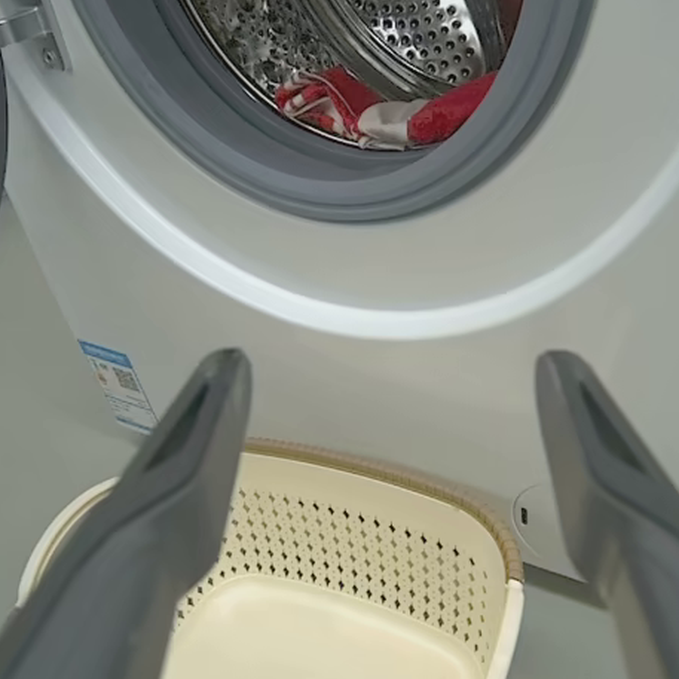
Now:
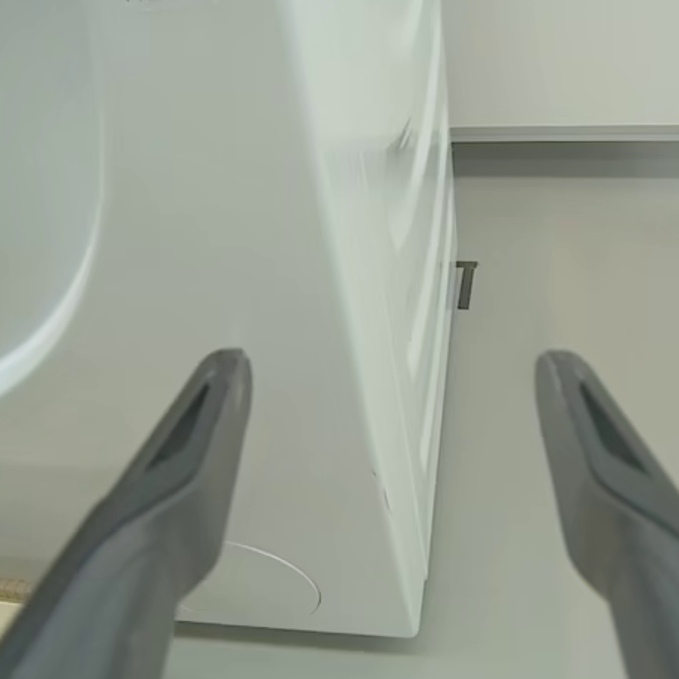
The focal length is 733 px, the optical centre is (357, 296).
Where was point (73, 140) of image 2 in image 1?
[656, 137]
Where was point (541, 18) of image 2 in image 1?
out of view
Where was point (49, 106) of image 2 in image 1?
[649, 108]
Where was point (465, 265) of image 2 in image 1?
out of view
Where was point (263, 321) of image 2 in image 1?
out of view
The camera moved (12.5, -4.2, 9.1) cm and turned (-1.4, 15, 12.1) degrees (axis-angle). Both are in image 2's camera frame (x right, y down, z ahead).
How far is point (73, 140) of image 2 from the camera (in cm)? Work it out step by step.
Match in image 1: (656, 137)
Lens distortion: small
Corrected for the turn = (656, 137) rotated by (1.4, -15, -12.1) degrees = (413, 92)
Parallax in x = 413 − 73 = 340 px
Pixels from centre = 413 − 357 = 56 px
Depth = (focal length × move right − pixels from centre × move ahead) ÷ parallax = (733 × 12.5 − 56 × 9.1) ÷ 340 = (9162.5 − 509.6) ÷ 340 = 8652.9 ÷ 340 = 25.4 cm
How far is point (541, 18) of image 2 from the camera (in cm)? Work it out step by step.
Match in image 1: out of view, so can't triangulate
Estimated depth ≈ 74.3 cm
